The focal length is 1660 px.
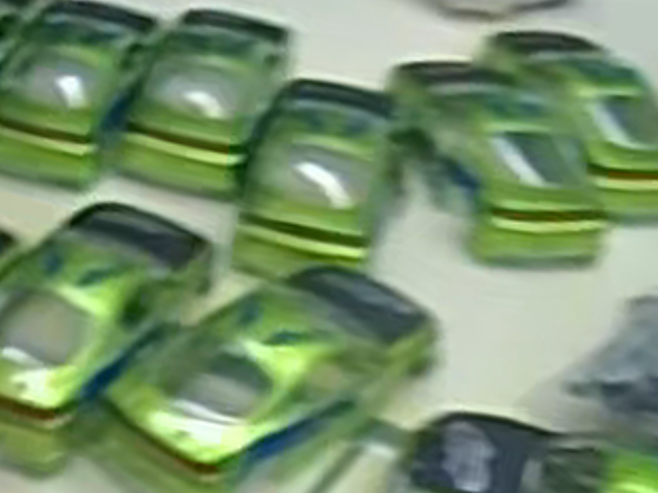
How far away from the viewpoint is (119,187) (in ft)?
2.016

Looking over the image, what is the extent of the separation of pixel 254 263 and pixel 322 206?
31 millimetres

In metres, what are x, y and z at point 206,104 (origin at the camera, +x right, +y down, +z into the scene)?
(-0.047, -0.055, 0.639)

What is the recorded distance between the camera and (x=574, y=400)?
0.537 meters

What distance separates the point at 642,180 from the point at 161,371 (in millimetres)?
225

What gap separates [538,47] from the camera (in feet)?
2.351

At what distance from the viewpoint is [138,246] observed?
1.812ft

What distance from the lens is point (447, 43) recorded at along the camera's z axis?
29.94 inches

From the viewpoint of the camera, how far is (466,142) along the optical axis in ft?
2.110

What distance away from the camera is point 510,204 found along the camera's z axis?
0.617m

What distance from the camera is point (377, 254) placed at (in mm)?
609

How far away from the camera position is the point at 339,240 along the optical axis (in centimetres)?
58.4

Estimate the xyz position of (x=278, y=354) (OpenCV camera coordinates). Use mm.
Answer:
(-15, 32, 492)

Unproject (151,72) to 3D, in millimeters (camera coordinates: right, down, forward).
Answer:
(-69, -67, 642)
